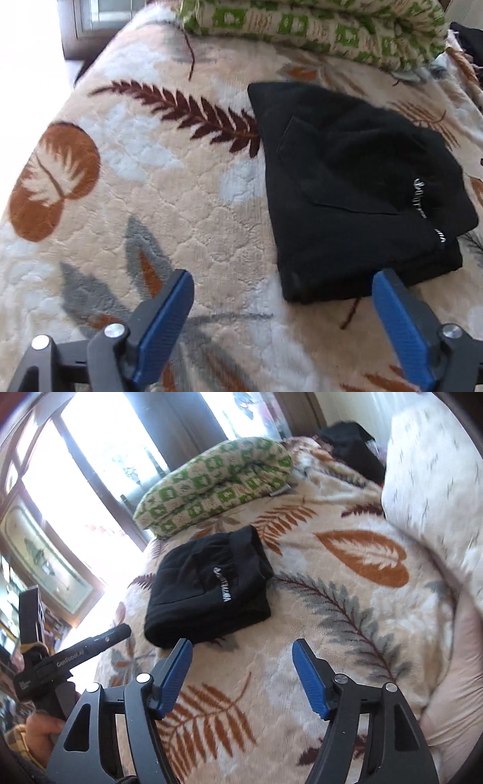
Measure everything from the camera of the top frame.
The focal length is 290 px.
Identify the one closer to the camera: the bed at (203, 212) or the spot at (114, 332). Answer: The spot at (114, 332)
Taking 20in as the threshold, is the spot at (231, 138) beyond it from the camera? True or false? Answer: False
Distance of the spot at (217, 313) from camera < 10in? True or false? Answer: True
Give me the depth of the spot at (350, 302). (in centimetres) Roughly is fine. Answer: About 19cm
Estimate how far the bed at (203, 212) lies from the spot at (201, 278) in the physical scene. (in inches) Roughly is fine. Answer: About 2in
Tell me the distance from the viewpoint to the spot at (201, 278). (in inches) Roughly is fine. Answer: About 7in
